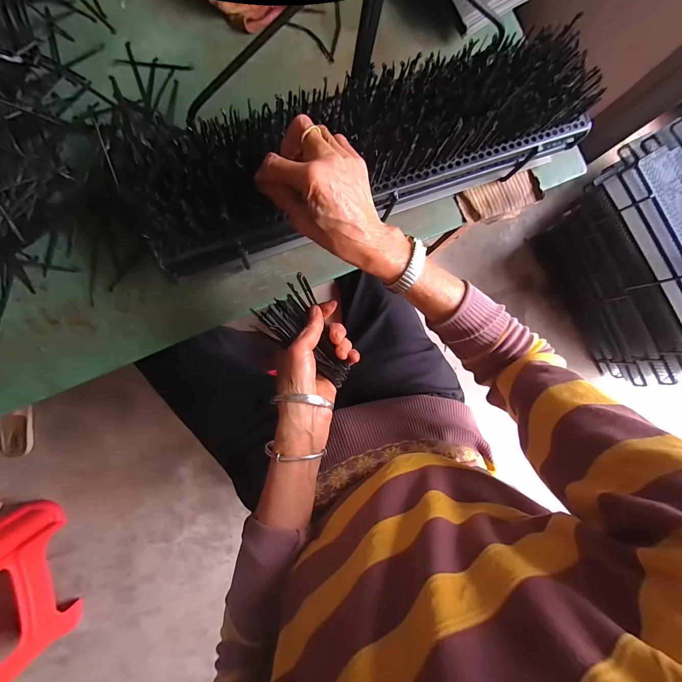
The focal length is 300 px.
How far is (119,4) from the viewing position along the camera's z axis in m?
0.44

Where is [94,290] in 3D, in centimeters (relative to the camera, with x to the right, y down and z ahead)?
(-33.3, -6.9, 40.9)

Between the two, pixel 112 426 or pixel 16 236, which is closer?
pixel 16 236

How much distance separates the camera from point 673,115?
4.007 feet

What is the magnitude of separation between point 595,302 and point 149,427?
60.38 inches

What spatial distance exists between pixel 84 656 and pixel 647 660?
1.41 metres

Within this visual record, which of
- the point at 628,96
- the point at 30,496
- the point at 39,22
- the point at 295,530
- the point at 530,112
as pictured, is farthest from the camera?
the point at 628,96

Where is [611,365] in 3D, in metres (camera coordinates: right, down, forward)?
(1.011, 0.093, 1.134)

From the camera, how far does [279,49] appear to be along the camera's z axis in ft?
1.53

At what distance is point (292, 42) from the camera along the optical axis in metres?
0.47

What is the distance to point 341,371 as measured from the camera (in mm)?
330

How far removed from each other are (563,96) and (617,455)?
43.7 cm

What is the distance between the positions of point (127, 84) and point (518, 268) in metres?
1.26

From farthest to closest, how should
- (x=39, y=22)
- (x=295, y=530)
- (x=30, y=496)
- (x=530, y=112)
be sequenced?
(x=30, y=496) > (x=39, y=22) > (x=530, y=112) > (x=295, y=530)

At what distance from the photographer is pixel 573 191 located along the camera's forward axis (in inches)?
49.73

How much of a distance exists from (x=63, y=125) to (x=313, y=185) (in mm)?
419

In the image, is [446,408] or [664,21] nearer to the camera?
[446,408]

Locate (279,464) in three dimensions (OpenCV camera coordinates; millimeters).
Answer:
(-58, 117, 287)

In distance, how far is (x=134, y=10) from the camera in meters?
0.44

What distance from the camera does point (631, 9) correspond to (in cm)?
103.3

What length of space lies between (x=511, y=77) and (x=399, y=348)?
0.37 m

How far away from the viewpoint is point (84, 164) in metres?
0.41
